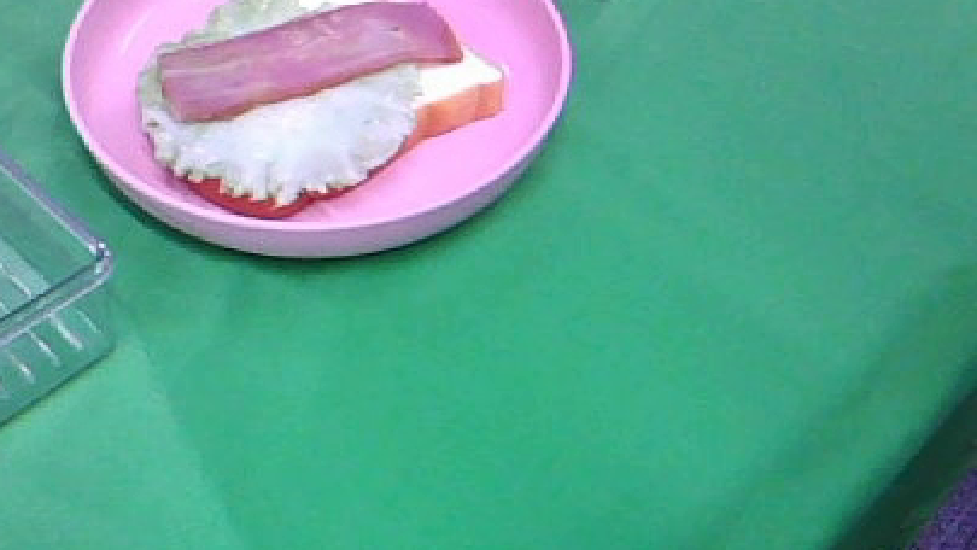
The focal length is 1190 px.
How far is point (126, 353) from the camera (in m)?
0.445
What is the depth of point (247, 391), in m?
0.435
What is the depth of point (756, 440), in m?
0.427
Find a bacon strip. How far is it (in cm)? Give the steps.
Position in the image: (305, 56)
Edge pixels: (162, 92), (445, 22)
Size in the image = √((445 - 162)² + (92 - 22)²) = 292 px
Actual size ≈ 12.5 cm
Depth = focal length × actual size / size in the image = 1190 × 12.5 / 292 = 50.9 cm
